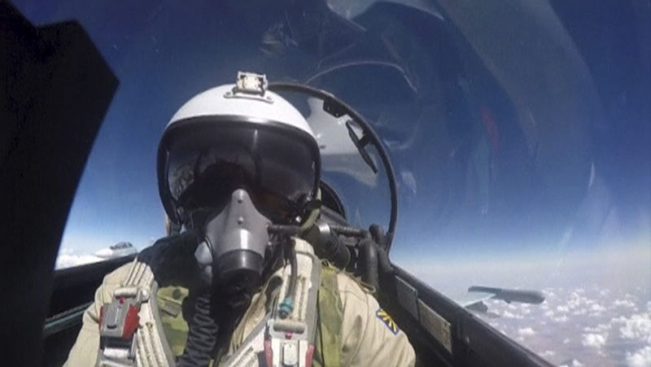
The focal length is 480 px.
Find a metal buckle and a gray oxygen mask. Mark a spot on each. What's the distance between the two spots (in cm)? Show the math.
Metal buckle: at (120, 322), depth ~ 69.7 cm
Gray oxygen mask: at (233, 245), depth ~ 70.8 cm
Offset in the image plane ~ 19.5 cm
Depth offset = 70.8 - 69.7 = 1.1 cm
Distance = sqrt(offset in the image plane**2 + depth offset**2) = sqrt(19.5**2 + 1.1**2) = 19.5 cm
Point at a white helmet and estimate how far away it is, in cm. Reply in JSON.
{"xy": [238, 152], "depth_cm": 77.4}
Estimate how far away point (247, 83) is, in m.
0.831
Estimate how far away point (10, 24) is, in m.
0.819
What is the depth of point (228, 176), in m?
0.770
